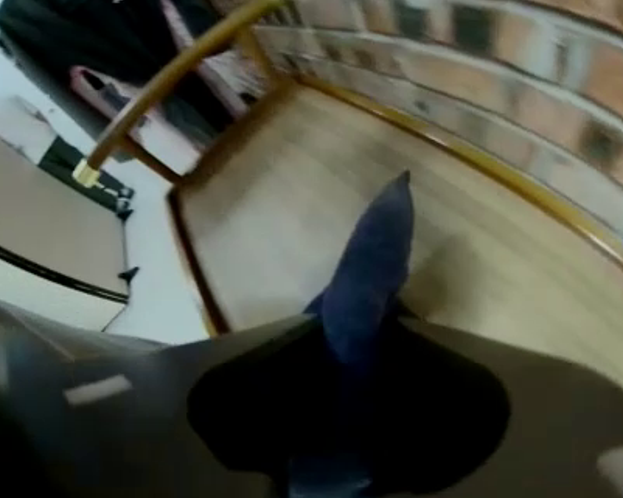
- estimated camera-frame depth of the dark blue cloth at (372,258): 10 centimeters.
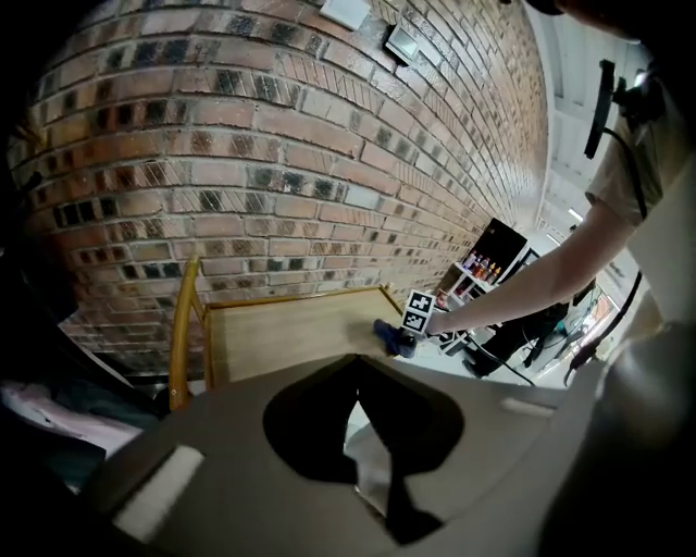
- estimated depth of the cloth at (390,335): 50 centimeters.
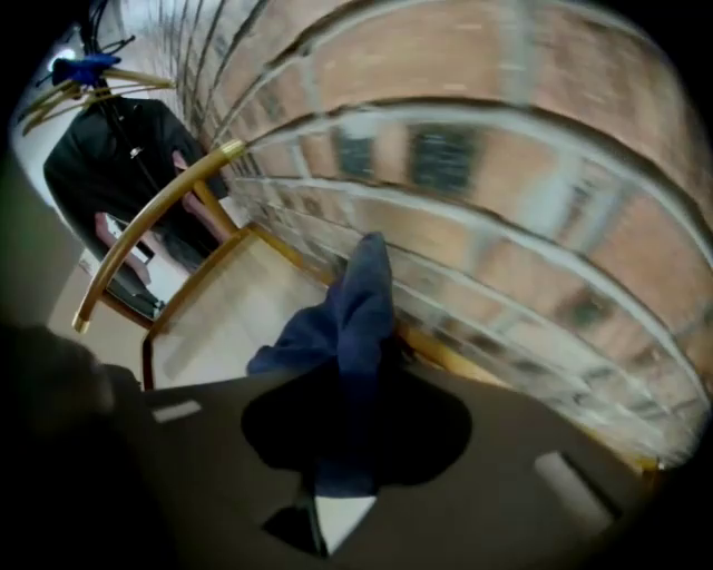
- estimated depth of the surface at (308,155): 14 centimeters.
